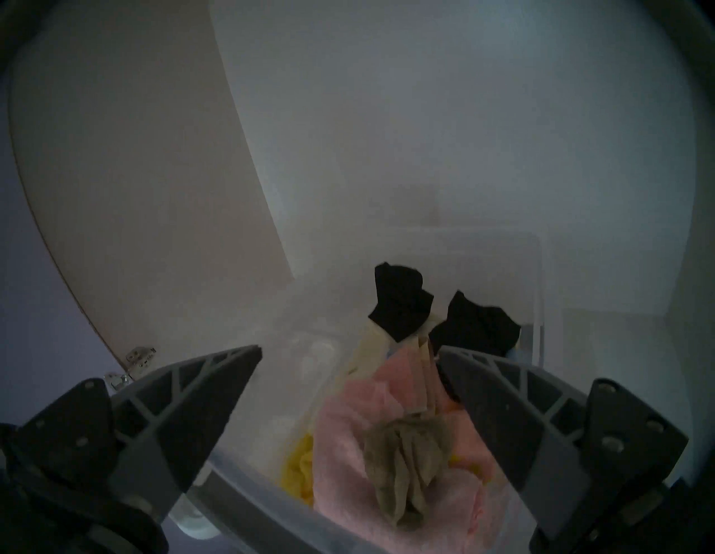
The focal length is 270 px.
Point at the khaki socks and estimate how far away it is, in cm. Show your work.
Pixel: (406, 463)
Endpoints: (401, 417), (422, 520)
Span in pixels = sqrt((422 - 401)^2 + (520 - 417)^2) = 105 px
True span ≈ 9.5 cm
Depth = focal length * true span / span in pixels = 270 * 9.5 / 105 = 24.4 cm
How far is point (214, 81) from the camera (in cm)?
57.8
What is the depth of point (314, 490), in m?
0.23
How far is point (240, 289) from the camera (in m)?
0.72
